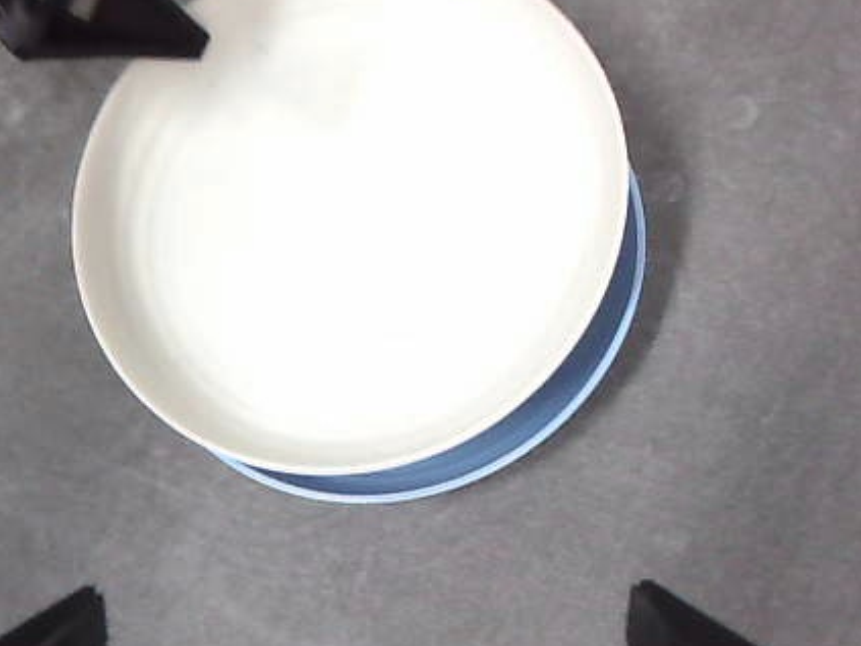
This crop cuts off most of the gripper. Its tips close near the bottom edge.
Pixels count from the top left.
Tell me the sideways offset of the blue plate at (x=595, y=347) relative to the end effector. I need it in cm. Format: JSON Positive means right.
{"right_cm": 8.1}

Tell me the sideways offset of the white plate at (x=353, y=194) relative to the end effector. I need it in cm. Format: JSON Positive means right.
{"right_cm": -0.6}

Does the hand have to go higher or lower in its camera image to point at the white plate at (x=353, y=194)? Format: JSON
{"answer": "up"}

